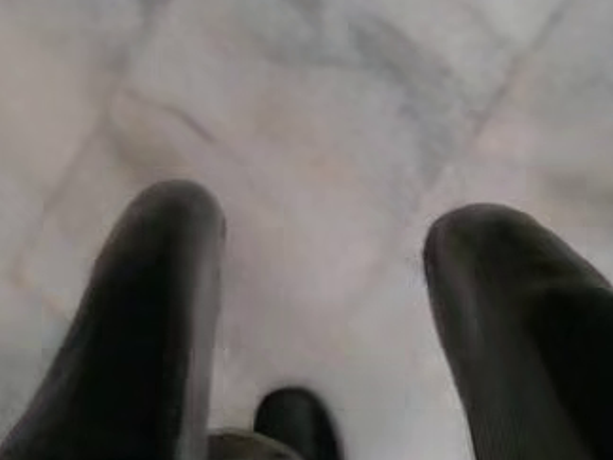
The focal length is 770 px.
i need the depth for the surface at <587, 4>
Measure in mm.
Answer: 621
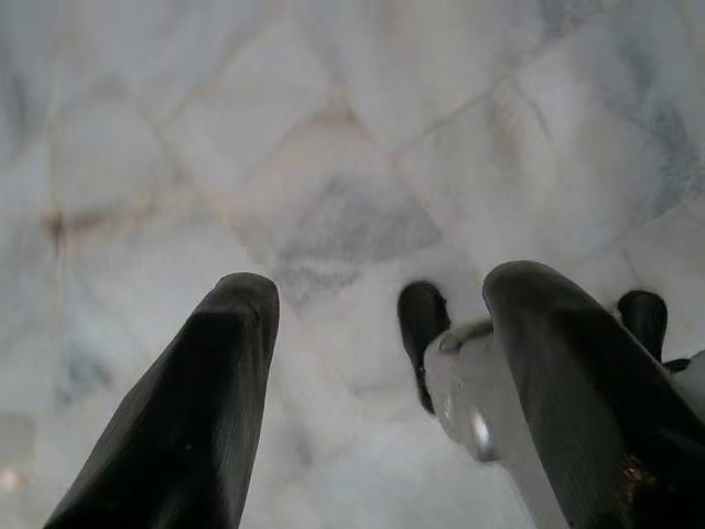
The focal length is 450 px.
i need the depth for the surface at <236, 51>
Measure in mm.
Answer: 654
